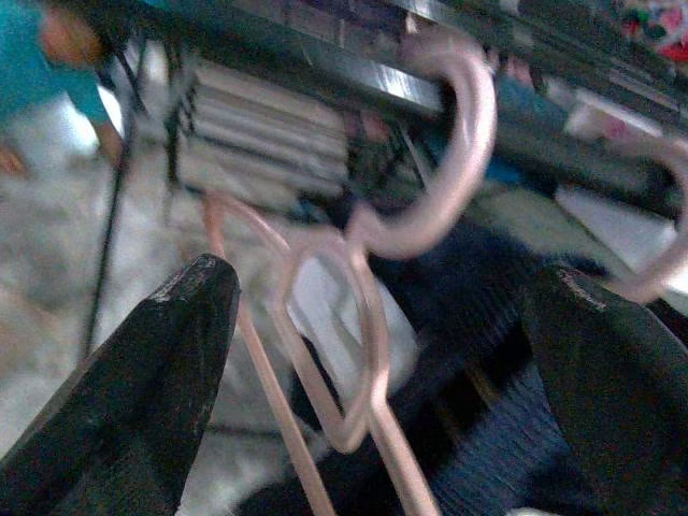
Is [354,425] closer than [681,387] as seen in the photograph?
No

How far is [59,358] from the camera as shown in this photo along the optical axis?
80.7 cm

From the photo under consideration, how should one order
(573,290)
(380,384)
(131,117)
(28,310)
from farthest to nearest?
(28,310)
(131,117)
(380,384)
(573,290)

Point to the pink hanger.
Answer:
(366,324)

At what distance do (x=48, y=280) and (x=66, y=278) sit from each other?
0.03m

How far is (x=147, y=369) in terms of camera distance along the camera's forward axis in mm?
61

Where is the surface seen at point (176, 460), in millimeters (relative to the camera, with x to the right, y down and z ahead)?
(-27, 34, 70)

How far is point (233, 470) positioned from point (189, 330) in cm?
81.1

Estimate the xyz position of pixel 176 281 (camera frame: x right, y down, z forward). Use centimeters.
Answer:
(-3.2, 0.5, 8.3)

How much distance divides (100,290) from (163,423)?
63.6 centimetres

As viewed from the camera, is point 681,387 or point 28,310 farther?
point 28,310

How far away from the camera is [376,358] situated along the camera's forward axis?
0.574 feet

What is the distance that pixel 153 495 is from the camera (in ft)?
0.21

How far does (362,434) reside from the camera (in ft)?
0.59

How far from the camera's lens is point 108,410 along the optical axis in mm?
56

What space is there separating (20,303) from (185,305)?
982mm

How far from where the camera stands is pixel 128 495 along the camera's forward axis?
58 mm

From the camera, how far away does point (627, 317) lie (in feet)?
0.23
